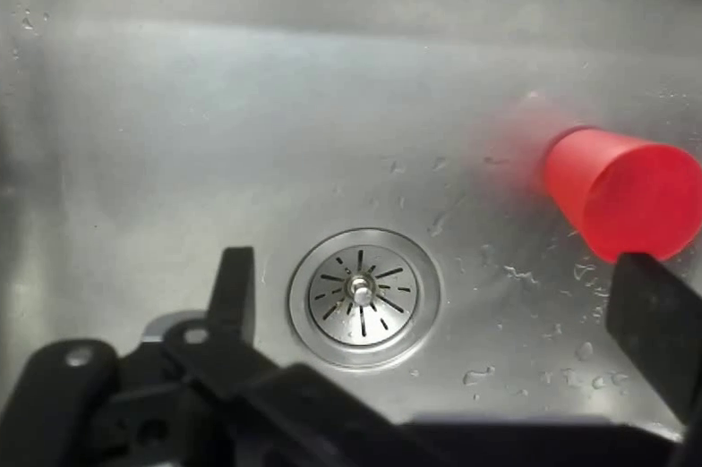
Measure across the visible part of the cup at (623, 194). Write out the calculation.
Physical span: about 7.8 cm
Opposite edges: (608, 261), (636, 138)
Apparent span = sqrt((636 - 608)^2 + (261 - 138)^2) = 126 px
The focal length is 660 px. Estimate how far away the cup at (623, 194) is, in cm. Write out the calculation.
Distance from the camera = focal length * physical span / apparent span = 660 * 7.8 / 126 = 40.9 cm
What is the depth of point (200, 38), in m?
0.433
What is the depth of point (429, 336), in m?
0.521
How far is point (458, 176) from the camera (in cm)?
47.9
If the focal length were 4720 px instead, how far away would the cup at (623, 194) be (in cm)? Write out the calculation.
Distance from the camera = focal length * physical span / apparent span = 4720 * 7.8 / 126 = 292.2 cm
